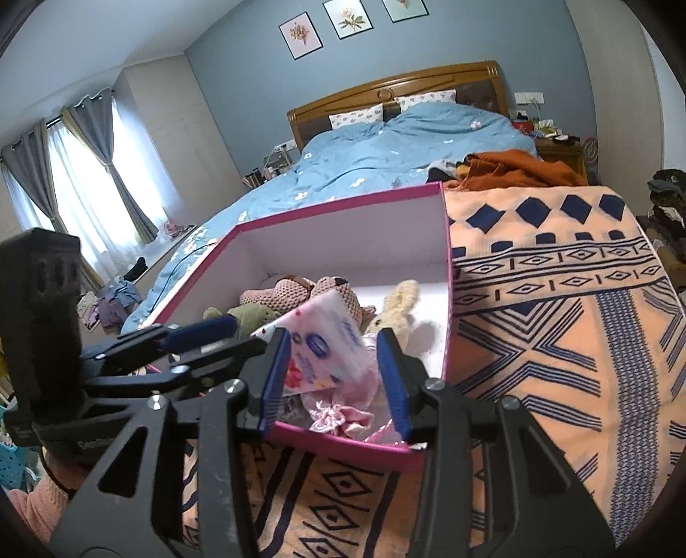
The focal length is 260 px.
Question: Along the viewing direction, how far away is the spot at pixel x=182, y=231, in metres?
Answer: approximately 2.27 m

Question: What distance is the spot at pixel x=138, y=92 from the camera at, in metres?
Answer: approximately 1.56 m

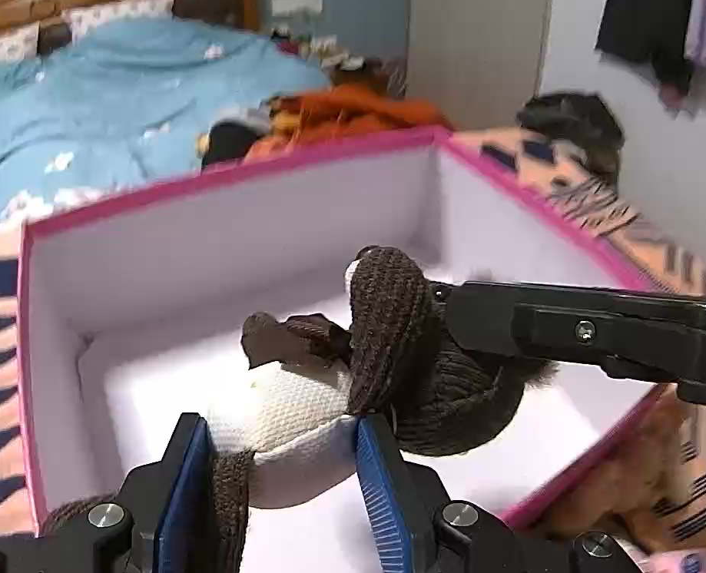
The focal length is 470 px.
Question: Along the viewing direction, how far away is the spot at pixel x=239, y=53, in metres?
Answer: approximately 1.42 m

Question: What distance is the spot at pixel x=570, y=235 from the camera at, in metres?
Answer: approximately 0.26 m

